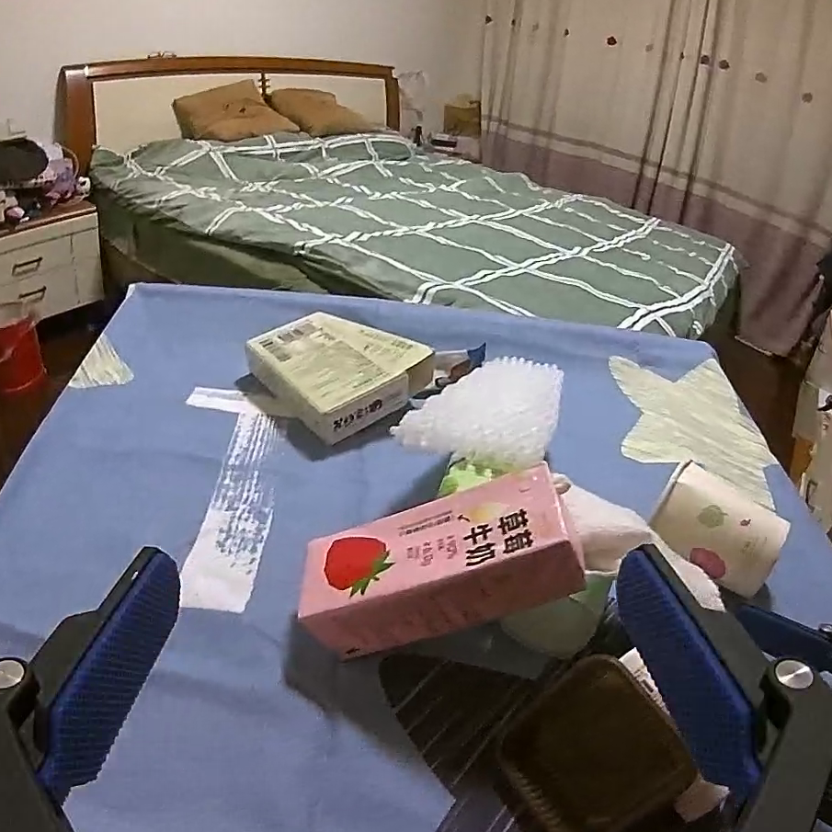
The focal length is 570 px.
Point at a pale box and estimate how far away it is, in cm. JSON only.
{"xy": [337, 369], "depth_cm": 41.1}
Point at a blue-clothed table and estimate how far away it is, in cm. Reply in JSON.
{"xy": [140, 531], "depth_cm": 30.3}
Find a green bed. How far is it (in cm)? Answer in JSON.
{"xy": [424, 221], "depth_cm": 158.3}
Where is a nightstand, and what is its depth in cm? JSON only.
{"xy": [22, 267], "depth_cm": 159.3}
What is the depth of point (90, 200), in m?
1.828
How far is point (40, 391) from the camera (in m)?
1.644
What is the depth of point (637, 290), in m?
1.278
